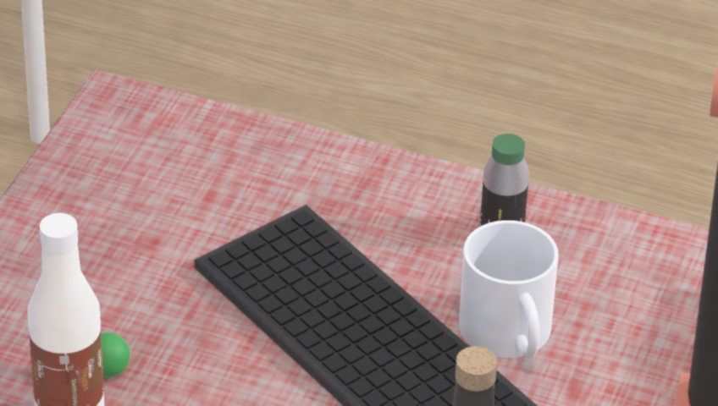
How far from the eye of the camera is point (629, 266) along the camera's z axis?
2588 millimetres

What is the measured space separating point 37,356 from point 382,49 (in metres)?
1.824

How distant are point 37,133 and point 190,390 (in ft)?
4.938

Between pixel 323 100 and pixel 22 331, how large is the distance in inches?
60.80

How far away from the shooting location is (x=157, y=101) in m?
2.754

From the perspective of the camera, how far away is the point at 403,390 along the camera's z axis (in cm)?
243.3

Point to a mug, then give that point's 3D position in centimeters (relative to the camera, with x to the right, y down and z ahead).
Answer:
(508, 288), at (13.1, 7.5, 243.6)

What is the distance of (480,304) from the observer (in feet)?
8.076

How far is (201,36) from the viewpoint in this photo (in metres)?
4.107

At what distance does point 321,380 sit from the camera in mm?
2452

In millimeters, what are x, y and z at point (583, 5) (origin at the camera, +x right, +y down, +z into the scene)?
(339, -298, 4189)

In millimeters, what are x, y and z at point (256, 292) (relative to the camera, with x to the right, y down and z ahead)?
(-93, 81, 2523)

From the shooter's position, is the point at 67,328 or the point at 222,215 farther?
the point at 222,215

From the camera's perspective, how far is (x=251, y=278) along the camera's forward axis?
8.323 feet

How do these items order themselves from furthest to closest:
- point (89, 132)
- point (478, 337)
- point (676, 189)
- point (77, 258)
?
point (676, 189)
point (89, 132)
point (478, 337)
point (77, 258)

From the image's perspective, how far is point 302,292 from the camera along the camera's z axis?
252.5cm

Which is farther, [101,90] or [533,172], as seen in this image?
[533,172]

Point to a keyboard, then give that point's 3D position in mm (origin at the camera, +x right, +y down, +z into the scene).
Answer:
[341, 315], at (-16, 102, 2503)

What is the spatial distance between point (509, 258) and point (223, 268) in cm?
26.1
